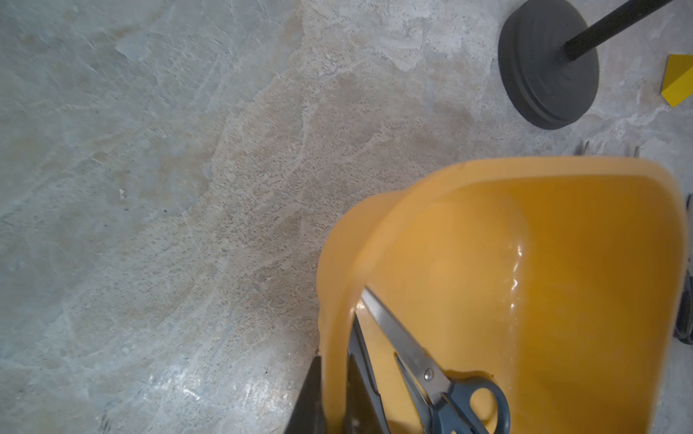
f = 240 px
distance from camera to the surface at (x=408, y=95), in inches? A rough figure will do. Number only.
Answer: 8
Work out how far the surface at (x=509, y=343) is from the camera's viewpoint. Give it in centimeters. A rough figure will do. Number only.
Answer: 19
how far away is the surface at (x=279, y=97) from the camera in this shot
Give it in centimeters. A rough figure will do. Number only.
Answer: 16
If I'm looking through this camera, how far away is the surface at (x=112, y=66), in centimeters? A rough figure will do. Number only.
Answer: 13
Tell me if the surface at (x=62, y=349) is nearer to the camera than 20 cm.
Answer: yes
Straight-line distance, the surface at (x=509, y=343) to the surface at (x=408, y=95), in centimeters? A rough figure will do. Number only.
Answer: 19
